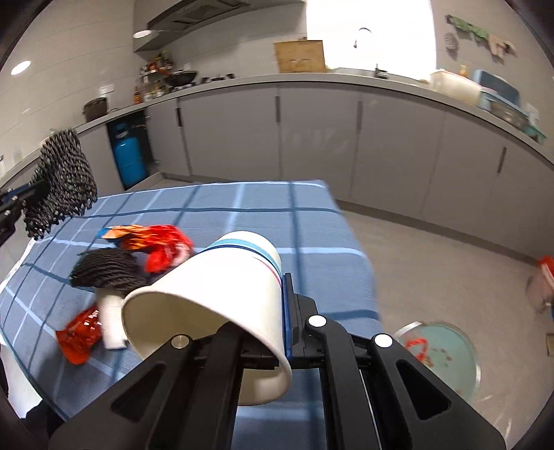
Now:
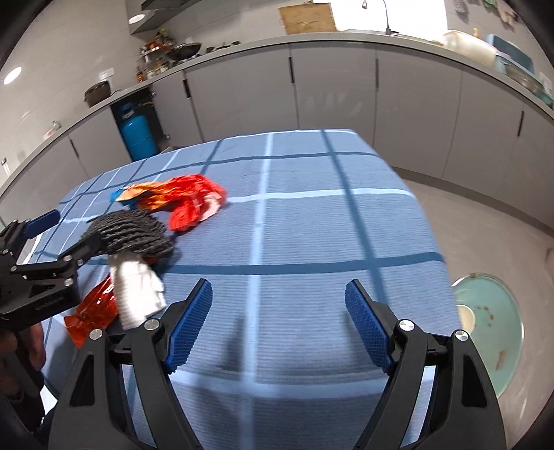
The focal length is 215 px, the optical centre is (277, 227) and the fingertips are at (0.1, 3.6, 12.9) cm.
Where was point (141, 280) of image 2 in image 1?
[121, 312]
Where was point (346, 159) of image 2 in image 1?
[305, 216]
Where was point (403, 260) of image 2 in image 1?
[337, 316]
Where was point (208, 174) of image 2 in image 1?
[182, 222]
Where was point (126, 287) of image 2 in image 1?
[109, 316]
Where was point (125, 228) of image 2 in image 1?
[110, 269]
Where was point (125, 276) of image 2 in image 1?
[108, 307]
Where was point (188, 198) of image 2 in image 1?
[162, 246]
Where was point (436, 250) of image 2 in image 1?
[371, 308]
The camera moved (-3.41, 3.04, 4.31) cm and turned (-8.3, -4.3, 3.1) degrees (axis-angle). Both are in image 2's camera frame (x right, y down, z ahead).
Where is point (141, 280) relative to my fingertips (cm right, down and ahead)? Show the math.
Match in image 1: (121, 312)
Lens distortion: too large to triangulate
Estimated depth ≈ 16.9 cm
Right of the camera ≈ -12.9 cm
Down from the camera ≈ 5.0 cm
Offset = (right, down, depth) − fingertips = (-12.9, 5.0, 16.9) − (0.1, 3.6, 12.9) = (-13.0, 1.4, 4.0) cm
Is that point where the fingertips would close? no
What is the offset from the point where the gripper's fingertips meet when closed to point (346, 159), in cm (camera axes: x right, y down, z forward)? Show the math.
Match in image 1: (305, 216)
Lens distortion: too large to triangulate
Estimated depth ≈ 30.4 cm
Right of the camera ≈ 10.5 cm
Down from the camera ≈ -10.4 cm
Offset = (right, down, depth) − fingertips = (10.5, -10.4, 30.4) − (0.1, 3.6, 12.9) = (10.4, -14.0, 17.5) cm
Is that point where the fingertips would close? no
